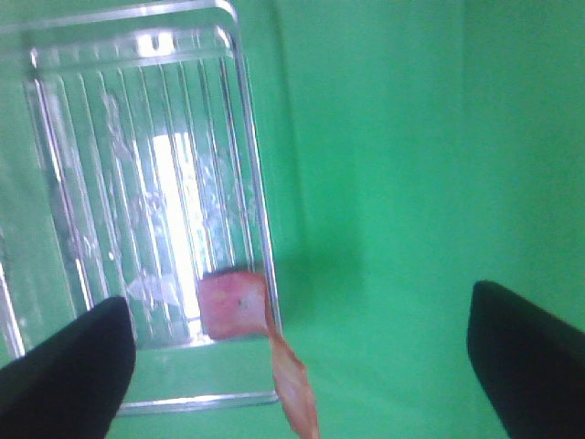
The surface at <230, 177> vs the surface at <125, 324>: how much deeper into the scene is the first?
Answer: 14.1 centimeters
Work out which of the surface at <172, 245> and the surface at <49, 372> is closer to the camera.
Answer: the surface at <49, 372>
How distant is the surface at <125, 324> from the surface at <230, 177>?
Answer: 14.8 centimeters
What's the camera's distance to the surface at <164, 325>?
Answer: 28.0 centimeters
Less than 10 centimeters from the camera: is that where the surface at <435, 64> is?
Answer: no
